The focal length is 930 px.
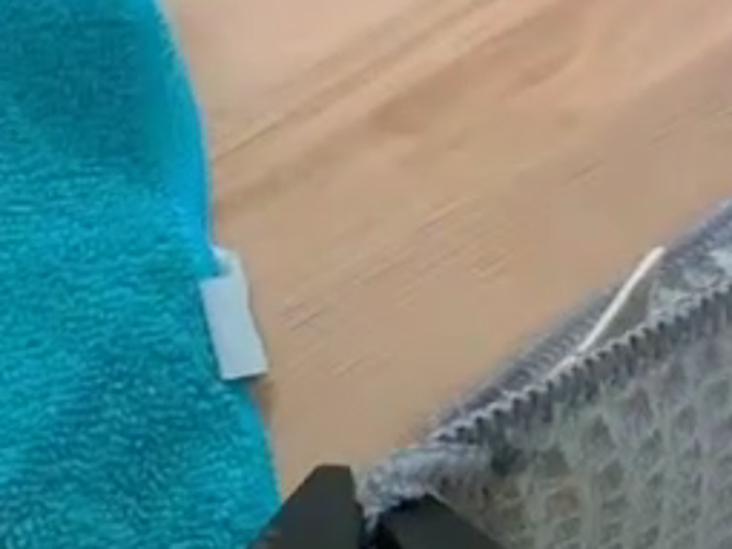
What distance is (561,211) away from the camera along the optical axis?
20.2 centimetres

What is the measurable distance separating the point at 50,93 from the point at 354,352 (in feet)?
0.254

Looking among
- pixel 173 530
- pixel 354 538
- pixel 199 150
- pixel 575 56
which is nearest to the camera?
pixel 354 538

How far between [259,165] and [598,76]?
0.257 ft

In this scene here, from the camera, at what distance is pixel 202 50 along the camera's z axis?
0.679ft

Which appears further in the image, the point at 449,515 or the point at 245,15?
the point at 245,15

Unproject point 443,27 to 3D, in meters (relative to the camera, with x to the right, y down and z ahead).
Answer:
(0.017, -0.055, 0.215)

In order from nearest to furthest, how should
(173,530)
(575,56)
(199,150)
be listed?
(173,530) → (199,150) → (575,56)

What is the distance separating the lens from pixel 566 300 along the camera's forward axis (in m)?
0.195

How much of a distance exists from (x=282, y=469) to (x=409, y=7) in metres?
0.108

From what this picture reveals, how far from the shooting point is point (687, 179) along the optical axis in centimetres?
20.8

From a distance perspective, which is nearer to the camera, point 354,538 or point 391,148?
point 354,538

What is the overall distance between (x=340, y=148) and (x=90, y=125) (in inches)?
2.08

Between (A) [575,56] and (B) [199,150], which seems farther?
(A) [575,56]

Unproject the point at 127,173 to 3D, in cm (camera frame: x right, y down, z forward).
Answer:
(-4.7, -2.0, 18.2)

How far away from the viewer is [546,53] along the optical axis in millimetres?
216

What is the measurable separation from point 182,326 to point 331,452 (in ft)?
0.124

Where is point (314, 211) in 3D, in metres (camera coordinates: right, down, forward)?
(-0.011, -0.013, 0.196)

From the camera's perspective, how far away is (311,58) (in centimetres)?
20.9

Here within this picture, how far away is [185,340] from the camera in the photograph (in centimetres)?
17.2

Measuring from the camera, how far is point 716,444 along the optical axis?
0.546 ft

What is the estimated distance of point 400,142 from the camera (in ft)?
0.670
